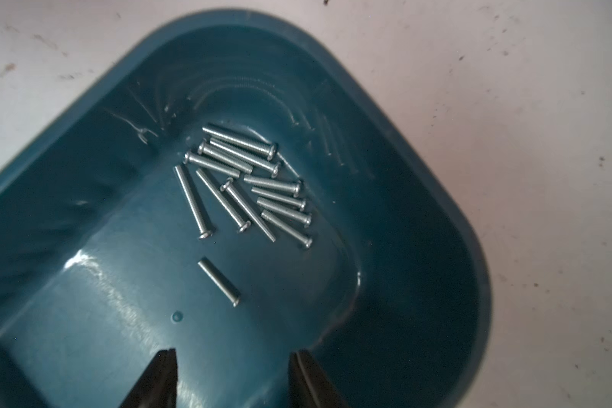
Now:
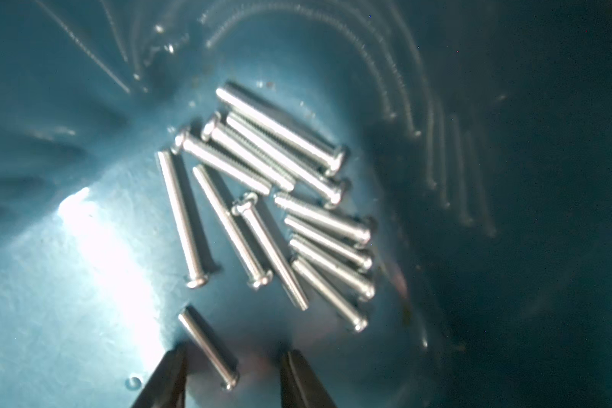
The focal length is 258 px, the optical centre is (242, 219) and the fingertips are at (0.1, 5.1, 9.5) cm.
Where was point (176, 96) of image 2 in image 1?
[180, 135]
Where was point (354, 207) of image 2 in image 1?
[289, 176]
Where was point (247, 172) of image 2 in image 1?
[225, 167]
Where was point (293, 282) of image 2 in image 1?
[263, 225]
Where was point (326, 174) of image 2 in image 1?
[268, 159]
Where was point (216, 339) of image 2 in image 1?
[222, 276]
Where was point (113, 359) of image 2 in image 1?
[162, 301]
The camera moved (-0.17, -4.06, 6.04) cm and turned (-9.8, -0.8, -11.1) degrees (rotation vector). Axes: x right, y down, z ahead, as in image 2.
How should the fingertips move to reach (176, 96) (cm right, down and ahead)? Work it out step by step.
Same point in image 1: (180, 135)
Lens distortion: small, but non-square pixels can throw off triangulation
Depth by eye ≈ 7.8 cm
Right of the camera ≈ -2.0 cm
Down from the camera ≈ -3.5 cm
From the fingertips = (right, down, depth) − fingertips = (-2.0, -3.5, 7.8) − (0.1, 5.1, 9.5) = (-2.1, -8.6, -1.7) cm
Is that point where the fingertips would close? no
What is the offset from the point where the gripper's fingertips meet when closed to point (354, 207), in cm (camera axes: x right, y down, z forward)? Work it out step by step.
Same point in image 1: (289, 176)
Lens distortion: small
With the camera's turn undone = (289, 176) rotated by (9.8, 0.8, 11.1) degrees = (307, 140)
Disparity in y = 140 − 207 = -67 px
Pixels from centre = 140 − 219 = -79 px
Depth = (focal length × move down − pixels from centre × move ahead) ÷ disparity = (258 × (-4.06) − (-79) × 6.04) ÷ (-67) = (-1047.48 − (-477.16)) ÷ (-67) = -570.32 ÷ (-67) = 8.5 cm
Right of the camera = (x − centre x) × depth ÷ focal length = (354 − 242) × 8.5 ÷ 258 = 3.7 cm
Down from the camera = (y − centre y) × depth ÷ focal length = (207 − 219) × 8.5 ÷ 258 = -0.4 cm
From the fingertips = (right, down, depth) − fingertips = (3.7, -0.4, 8.5) − (0.1, 5.1, 9.5) = (3.6, -5.5, -1.0) cm
Is that point where the fingertips would close? no
